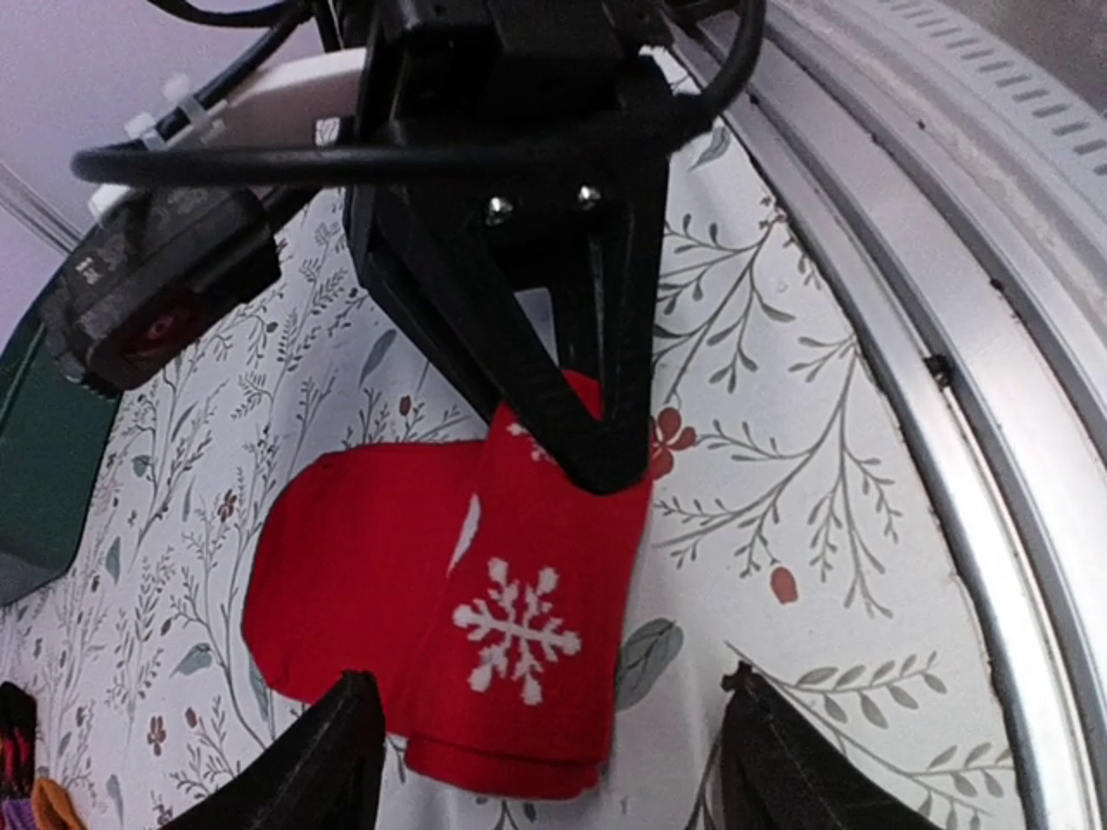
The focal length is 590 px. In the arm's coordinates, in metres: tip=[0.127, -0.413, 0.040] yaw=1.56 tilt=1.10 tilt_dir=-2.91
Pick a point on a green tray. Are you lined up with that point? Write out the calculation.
Green tray: at (56, 424)
Going straight down, the gripper lands at: (553, 705)
Gap right in the picture ≈ -0.354 m
Gap up in the picture ≈ 0.147 m
Picture right, in the arm's axes = (cos(yaw), sin(yaw)) = (cos(1.56), sin(1.56)) = (0.011, 1.000)
Picture up, in the arm's axes = (-sin(yaw), cos(yaw)) = (-1.000, 0.011)
Move = gap right · picture right + gap up · picture up = -0.354 · (0.011, 1.000) + 0.147 · (-1.000, 0.011) = (-0.151, -0.352) m
Goal = tip + move = (0.127, -0.413) + (-0.151, -0.352) = (-0.024, -0.765) m
Length of the move = √((-0.151)² + (-0.352)²) = 0.383 m
Lined up (within 0.02 m)? 0.383 ≥ 0.02, so no
